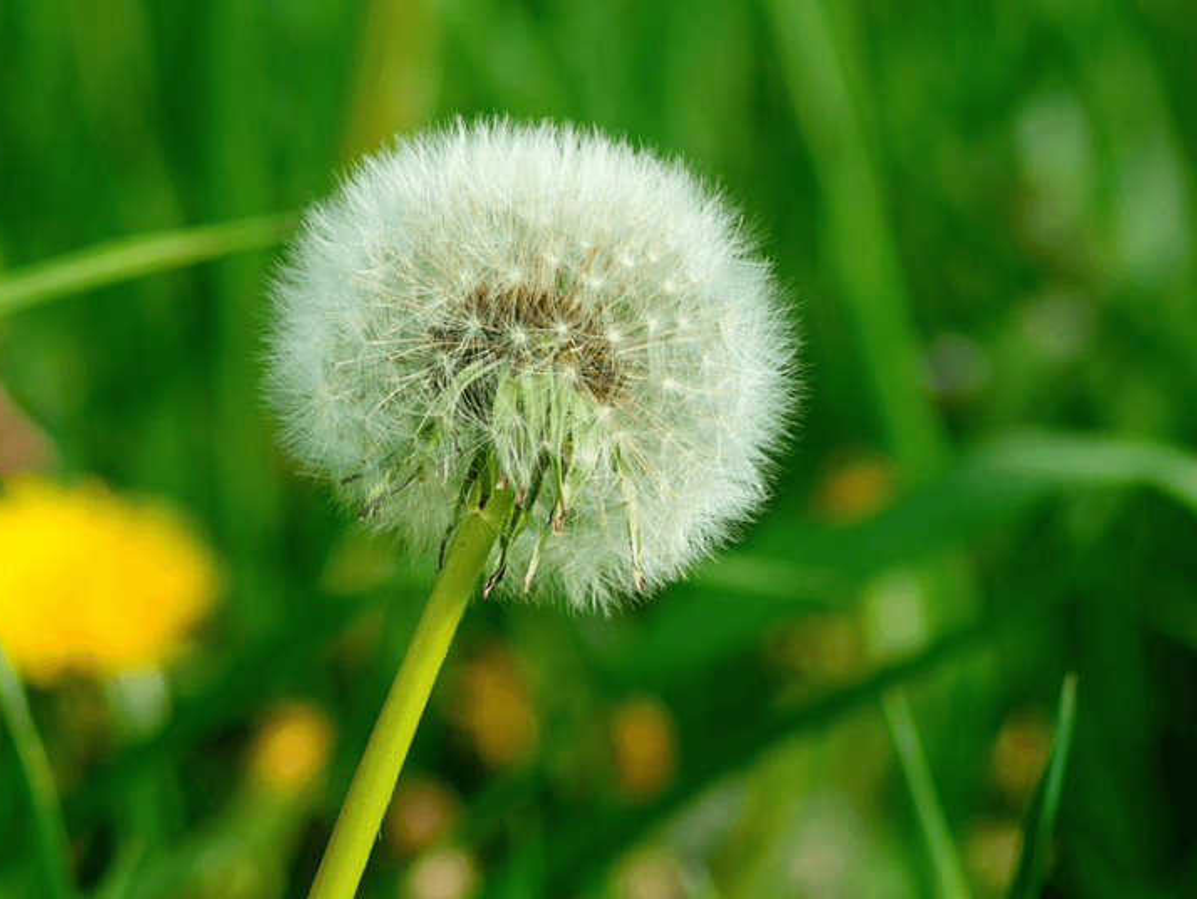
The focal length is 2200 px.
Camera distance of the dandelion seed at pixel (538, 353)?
Around 6.5 in
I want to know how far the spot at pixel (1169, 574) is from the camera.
Around 12.4 in
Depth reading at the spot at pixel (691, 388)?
Around 6.6 in
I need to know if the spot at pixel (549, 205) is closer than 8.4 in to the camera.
Yes
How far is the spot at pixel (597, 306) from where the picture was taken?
Around 6.6 in
